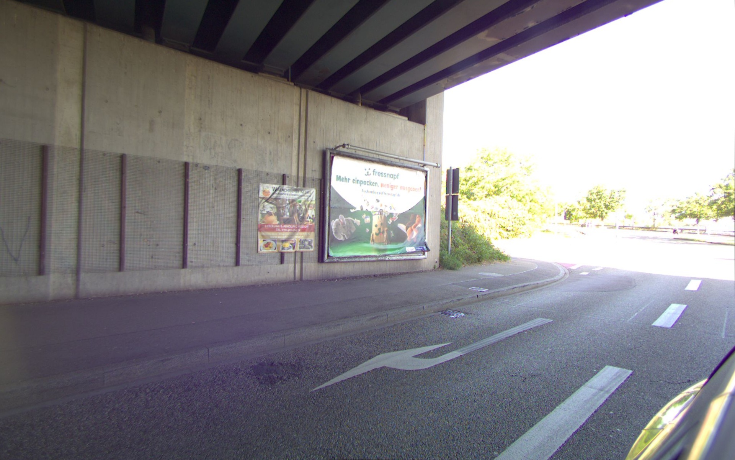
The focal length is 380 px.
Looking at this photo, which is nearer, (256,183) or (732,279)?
(256,183)

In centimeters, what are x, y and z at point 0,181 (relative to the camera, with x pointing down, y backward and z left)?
(-64, -570, 543)

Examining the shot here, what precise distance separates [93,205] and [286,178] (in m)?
3.73

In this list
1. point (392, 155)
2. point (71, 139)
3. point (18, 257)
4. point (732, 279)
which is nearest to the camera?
point (18, 257)

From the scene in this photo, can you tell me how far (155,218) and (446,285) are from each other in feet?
20.8

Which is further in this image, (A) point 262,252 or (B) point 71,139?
(A) point 262,252

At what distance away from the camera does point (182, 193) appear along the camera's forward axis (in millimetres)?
7368

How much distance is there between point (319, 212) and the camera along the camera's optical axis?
9433 mm

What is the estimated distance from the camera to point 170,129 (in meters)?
7.21

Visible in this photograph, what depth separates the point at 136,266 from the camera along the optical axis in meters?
6.88

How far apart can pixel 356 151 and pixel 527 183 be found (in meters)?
55.6

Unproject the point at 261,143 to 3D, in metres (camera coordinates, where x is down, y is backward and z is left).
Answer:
(-1.74, -8.41, 2.23)

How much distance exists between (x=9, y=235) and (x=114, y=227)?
1.35 m

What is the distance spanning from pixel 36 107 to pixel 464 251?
12.3m

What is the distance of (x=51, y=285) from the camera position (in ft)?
20.1

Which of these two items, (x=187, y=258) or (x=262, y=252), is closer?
(x=187, y=258)

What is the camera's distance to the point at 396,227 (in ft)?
36.0

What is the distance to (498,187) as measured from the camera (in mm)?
58821

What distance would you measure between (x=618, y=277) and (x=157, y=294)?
13838 mm

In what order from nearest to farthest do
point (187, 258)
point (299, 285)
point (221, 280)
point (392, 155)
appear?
point (187, 258) < point (221, 280) < point (299, 285) < point (392, 155)

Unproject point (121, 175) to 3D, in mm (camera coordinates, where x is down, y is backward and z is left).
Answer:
(-847, -6712, 4262)

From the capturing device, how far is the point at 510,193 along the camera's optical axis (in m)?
58.8

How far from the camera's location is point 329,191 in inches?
370
